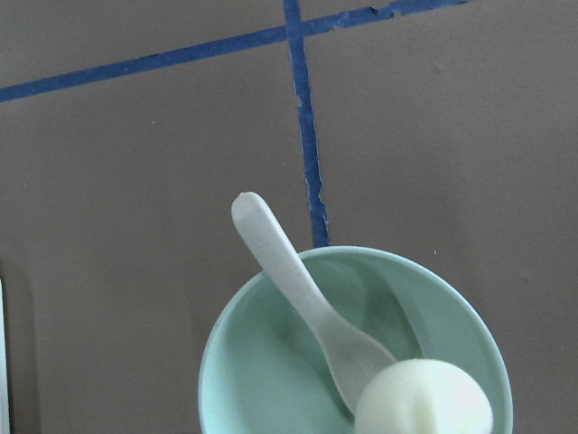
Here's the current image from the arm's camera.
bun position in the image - column 423, row 399
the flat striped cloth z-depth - Not in frame
